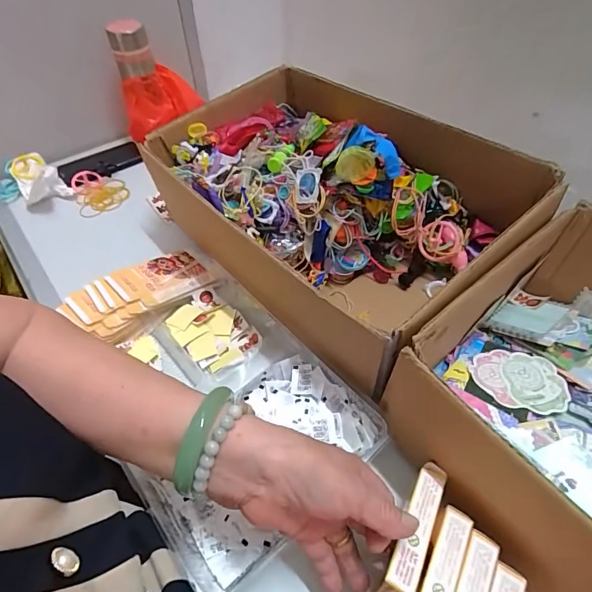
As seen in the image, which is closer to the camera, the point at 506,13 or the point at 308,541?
the point at 308,541

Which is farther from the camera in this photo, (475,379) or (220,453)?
(475,379)

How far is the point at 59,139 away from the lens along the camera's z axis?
900 mm

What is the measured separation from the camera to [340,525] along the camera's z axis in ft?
0.952

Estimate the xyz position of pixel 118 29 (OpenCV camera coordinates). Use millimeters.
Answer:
(-292, -439, 635)

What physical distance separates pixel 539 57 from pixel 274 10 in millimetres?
517

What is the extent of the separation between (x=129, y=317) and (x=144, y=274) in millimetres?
70

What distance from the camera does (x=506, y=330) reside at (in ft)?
1.476

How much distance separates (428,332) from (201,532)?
0.866 feet

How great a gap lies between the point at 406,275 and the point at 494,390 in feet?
0.574

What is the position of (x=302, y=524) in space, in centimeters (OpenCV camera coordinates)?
(0.5, 16.2, 27.4)

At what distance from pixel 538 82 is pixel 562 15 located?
0.174m

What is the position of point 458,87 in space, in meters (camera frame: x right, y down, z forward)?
(0.349, -0.447, 0.825)

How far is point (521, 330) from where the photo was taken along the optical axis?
439mm

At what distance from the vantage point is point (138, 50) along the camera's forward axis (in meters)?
0.644

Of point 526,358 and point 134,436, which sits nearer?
point 134,436

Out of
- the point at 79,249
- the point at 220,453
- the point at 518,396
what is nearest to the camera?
the point at 220,453

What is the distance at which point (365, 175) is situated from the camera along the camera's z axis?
464mm

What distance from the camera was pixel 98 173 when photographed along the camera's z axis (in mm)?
708

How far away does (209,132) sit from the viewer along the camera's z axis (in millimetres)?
563

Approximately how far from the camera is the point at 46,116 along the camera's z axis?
2.851ft

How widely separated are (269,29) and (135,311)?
0.574 m

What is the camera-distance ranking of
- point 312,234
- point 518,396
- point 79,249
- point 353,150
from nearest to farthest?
1. point 518,396
2. point 353,150
3. point 312,234
4. point 79,249
